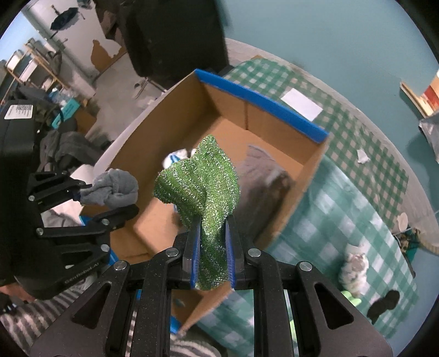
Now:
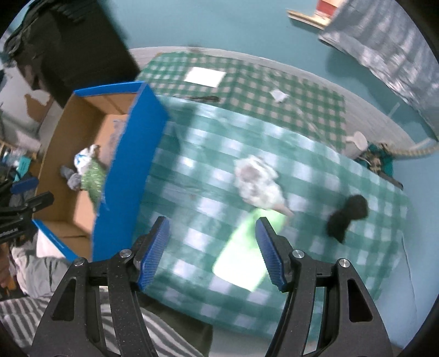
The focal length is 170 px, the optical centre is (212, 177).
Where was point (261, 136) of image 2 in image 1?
[369, 224]
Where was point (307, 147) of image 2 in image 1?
[388, 243]
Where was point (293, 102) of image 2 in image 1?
[370, 167]
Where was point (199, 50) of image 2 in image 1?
[301, 73]
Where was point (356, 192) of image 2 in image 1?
[396, 287]
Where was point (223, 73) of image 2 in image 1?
[320, 109]
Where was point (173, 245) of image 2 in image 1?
hidden
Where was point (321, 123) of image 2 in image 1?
[384, 198]
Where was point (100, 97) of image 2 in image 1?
[236, 100]
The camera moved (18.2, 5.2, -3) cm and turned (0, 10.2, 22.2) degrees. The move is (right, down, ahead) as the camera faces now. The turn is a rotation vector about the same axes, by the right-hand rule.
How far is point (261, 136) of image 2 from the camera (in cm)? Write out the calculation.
Same point in image 1: (369, 224)
Lens distortion: too large to triangulate
Depth by eye ≈ 29.2 cm
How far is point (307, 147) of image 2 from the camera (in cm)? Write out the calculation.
Same point in image 1: (388, 243)
Lens distortion: too large to triangulate
Depth by eye ≈ 27.8 cm
